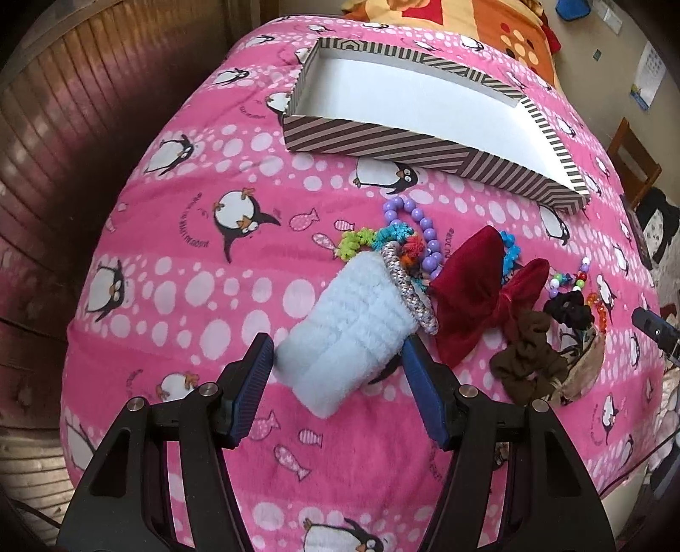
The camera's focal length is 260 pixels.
Prompt: What's the 3D distance point (168, 438) to point (538, 383)? A rough figure will do.
Response: 200 mm

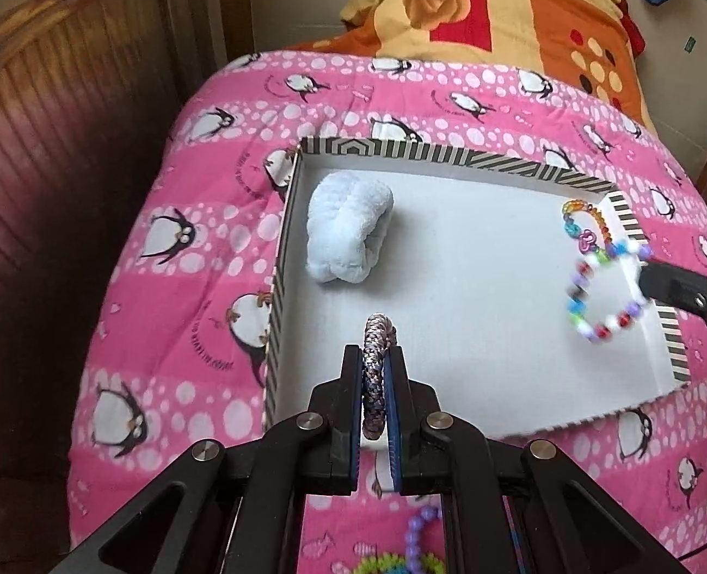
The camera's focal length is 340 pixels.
Prompt: What's the 3D distance point (475, 171) to point (293, 66)? A rough figure will do.
Response: 255 mm

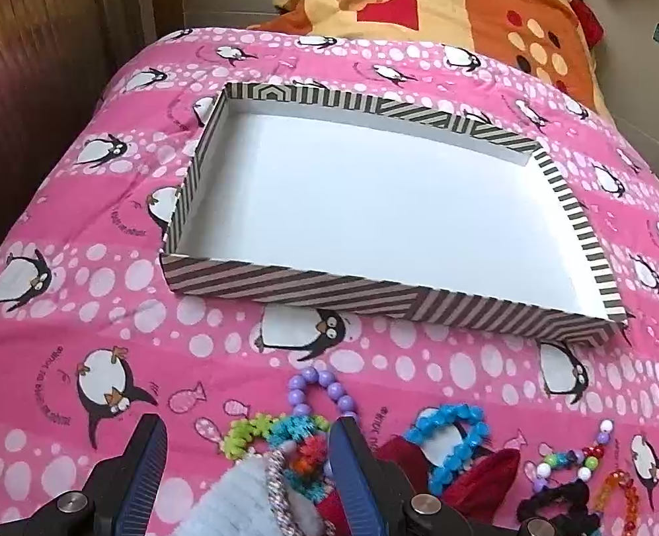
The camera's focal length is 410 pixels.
Prompt: What's the 3D distance point (160, 57) to point (155, 242)? A rough figure will do.
Response: 305 mm

